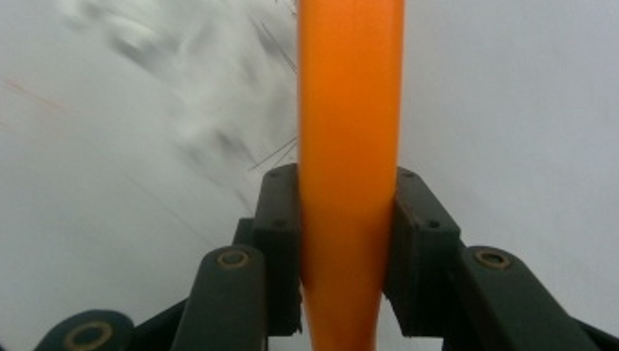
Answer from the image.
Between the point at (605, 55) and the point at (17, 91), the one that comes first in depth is the point at (605, 55).
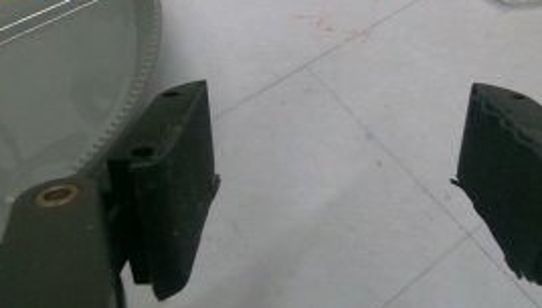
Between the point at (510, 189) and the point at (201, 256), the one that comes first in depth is the point at (510, 189).
